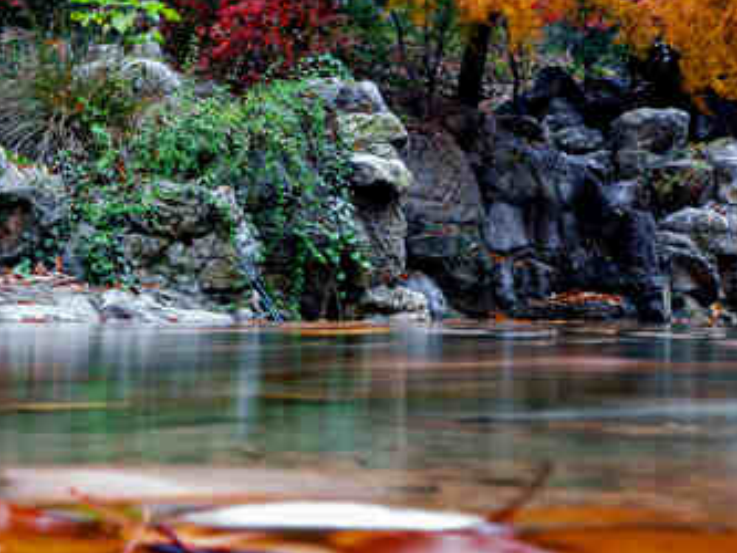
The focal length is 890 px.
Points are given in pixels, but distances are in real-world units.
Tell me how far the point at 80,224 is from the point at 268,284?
1.56m

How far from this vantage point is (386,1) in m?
10.7

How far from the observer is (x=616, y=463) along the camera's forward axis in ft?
2.34

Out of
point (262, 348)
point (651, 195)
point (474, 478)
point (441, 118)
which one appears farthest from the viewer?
point (651, 195)

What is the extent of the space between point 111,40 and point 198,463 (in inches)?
325

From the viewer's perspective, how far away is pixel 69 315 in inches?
202

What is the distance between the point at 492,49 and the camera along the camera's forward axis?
52.3 ft

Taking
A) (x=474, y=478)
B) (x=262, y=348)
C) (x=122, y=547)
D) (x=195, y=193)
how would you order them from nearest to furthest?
(x=122, y=547) → (x=474, y=478) → (x=262, y=348) → (x=195, y=193)

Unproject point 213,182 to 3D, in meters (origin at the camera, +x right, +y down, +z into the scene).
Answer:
(-1.17, -0.71, 6.64)

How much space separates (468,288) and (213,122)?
4113 mm

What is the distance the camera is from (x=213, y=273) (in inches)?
246

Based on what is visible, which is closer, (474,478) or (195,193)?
(474,478)

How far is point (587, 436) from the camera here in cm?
87

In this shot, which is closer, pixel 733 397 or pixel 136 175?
pixel 733 397

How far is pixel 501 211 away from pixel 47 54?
5.65 metres

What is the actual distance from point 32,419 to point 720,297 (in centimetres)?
1254

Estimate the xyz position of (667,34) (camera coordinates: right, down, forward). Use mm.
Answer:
(2977, -2482, 10025)

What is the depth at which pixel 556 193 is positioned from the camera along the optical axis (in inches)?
451

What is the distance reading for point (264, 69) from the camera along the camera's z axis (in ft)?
30.0

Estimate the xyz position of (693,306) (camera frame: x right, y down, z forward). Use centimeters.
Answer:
(397, 39, 1222)

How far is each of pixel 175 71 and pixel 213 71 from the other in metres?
0.89

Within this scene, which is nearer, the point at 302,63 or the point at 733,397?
the point at 733,397

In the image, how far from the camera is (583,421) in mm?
991
